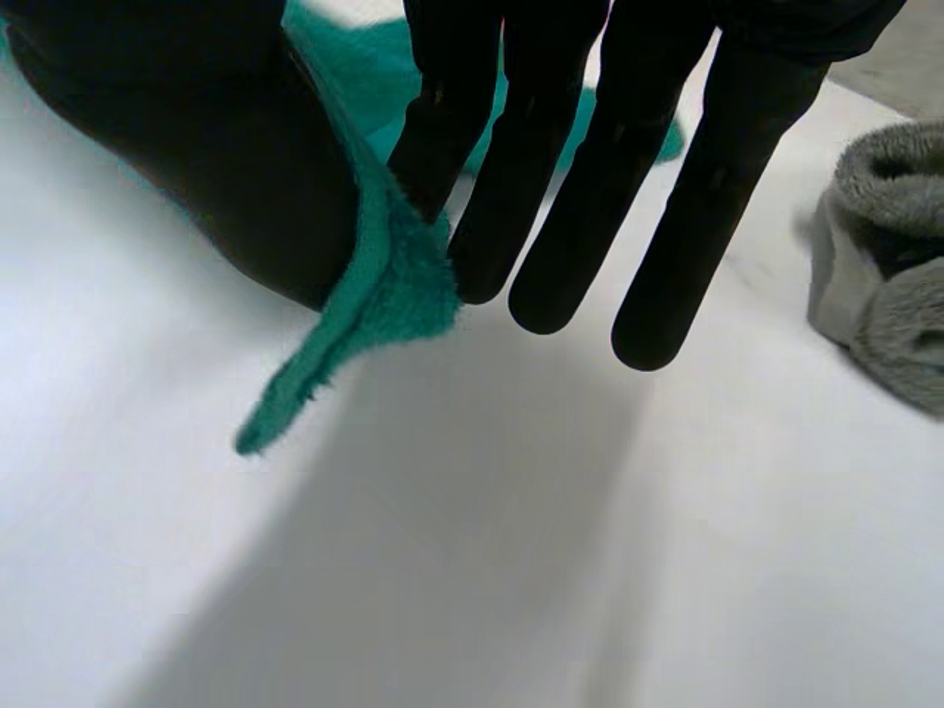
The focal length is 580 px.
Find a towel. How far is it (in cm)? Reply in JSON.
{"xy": [876, 288], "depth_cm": 25.3}
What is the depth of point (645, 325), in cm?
12.1
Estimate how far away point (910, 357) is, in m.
0.238
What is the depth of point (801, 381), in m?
0.241
